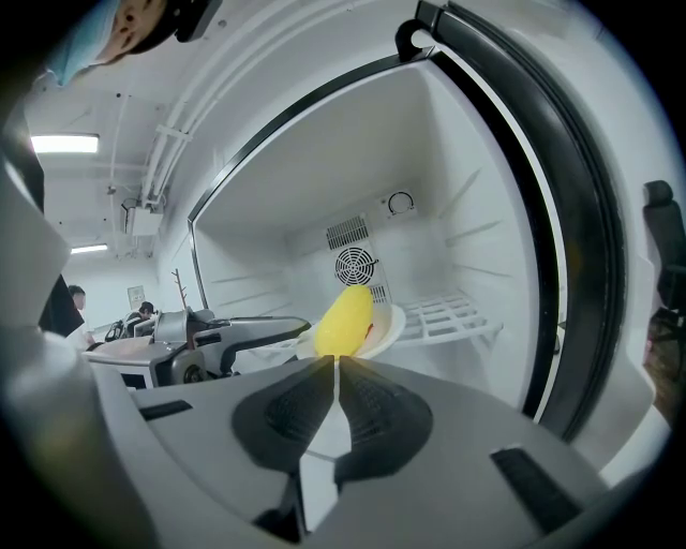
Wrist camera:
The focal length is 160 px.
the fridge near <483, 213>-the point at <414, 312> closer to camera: The fridge near <483, 213>
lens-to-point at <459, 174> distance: 11.6 cm
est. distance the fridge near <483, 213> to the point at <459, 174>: 4.7 cm
